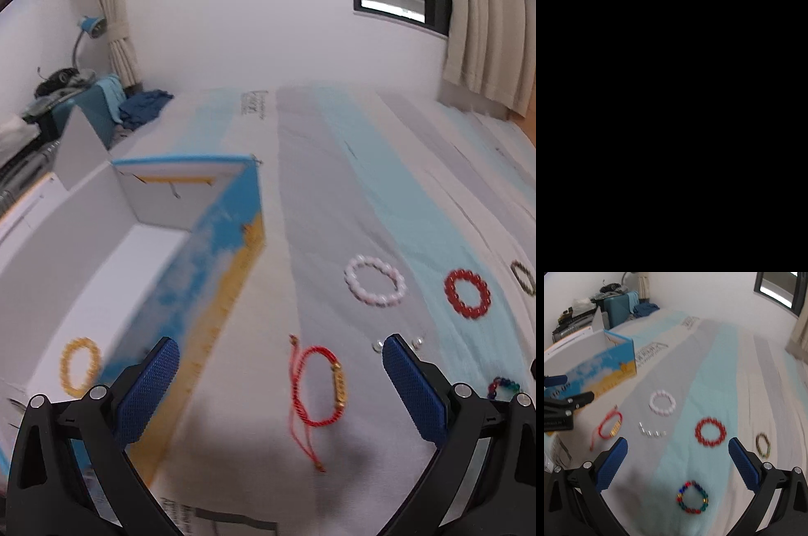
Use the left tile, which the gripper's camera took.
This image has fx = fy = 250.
(1) How do the open white box at x=89, y=289 and the gold bar at x=340, y=386 compare, which is closer to the camera?
Solution: gold bar
(2) Does the striped bed sheet at x=365, y=173 sit beyond the 10 inches mark from the camera? Reply YES or NO.
Solution: YES
(3) What's the depth to the spot at pixel x=195, y=470? (in inches)
Solution: 6.1
(4) The spot at pixel x=185, y=213 is how far from the camera? (in inches)
Solution: 12.6
(5) Estimate the distance between the camera and the spot at pixel x=142, y=247. (in inches)
Solution: 13.3
(6) What's the range from the camera to the spot at pixel x=375, y=244? (in inches)
Solution: 12.5
(7) What distance is the spot at pixel x=397, y=475 from the camera at? (in inches)
Solution: 5.5
